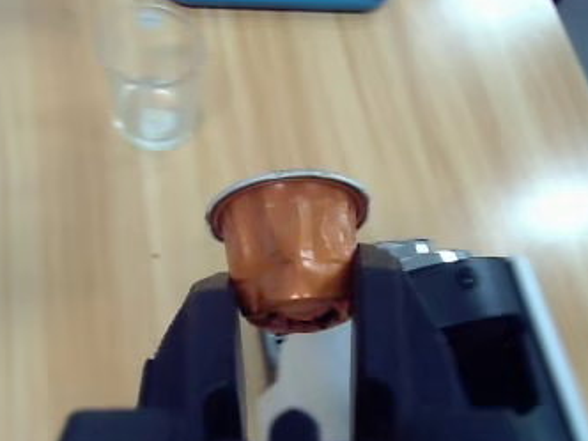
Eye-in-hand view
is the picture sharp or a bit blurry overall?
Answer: a bit blurry
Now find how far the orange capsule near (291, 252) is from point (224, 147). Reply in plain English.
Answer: In the real scene, point (224, 147) and the orange capsule near (291, 252) are separated by 36.5 centimeters, point to point.
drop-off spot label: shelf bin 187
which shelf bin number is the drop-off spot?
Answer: the drop-off spot is shelf bin 187.
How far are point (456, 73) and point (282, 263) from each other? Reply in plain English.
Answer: Measured point to point, point (456, 73) and point (282, 263) are 50.5 centimeters apart.
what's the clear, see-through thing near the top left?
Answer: a glass or clear cup
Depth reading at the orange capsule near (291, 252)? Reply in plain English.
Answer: From the lens, the orange capsule near (291, 252) is about 10.7 centimeters away.
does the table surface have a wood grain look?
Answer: yes, it does
